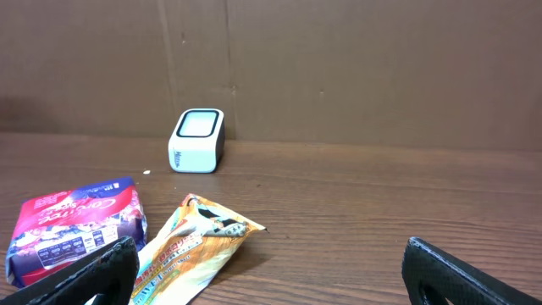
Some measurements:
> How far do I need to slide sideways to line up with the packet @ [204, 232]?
Left: 70 millimeters.
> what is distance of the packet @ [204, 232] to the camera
Approximately 296 millimeters.
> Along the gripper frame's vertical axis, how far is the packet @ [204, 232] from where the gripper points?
Down: 131 millimeters.
